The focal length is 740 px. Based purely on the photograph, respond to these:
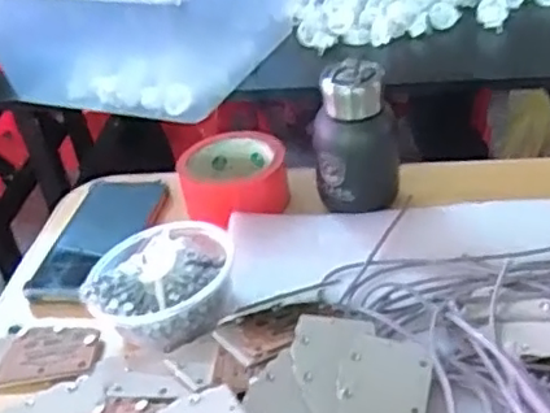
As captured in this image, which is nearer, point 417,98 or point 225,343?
point 225,343

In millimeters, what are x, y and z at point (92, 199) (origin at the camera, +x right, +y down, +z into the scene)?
(-175, -7, 713)

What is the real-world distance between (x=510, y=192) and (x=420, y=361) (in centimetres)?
22.5

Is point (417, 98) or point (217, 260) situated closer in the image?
point (217, 260)

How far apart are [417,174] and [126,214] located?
272 mm

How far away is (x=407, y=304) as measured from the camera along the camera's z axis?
52.2 cm

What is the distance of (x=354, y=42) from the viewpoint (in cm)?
87.4

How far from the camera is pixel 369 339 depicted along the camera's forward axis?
1.582ft

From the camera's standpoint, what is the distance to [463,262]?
556 mm

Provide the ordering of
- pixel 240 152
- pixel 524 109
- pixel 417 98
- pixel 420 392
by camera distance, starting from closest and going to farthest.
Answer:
pixel 420 392 < pixel 240 152 < pixel 524 109 < pixel 417 98

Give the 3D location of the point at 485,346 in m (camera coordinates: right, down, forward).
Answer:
(0.137, 0.091, 0.476)

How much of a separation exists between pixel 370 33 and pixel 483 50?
14.3 centimetres

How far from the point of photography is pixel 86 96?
834 millimetres

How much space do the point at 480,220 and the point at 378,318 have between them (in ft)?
0.47

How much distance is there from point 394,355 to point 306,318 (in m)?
0.07

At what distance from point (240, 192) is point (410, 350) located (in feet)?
0.79

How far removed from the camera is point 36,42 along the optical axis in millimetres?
806

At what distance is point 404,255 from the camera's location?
0.58m

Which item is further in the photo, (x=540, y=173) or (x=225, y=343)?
(x=540, y=173)

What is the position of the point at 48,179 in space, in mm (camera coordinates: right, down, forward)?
(-314, -37, 1030)

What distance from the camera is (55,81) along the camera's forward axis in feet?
2.80

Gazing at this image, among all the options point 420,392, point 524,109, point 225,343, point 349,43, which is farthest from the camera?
point 524,109

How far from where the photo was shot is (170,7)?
67.5 cm
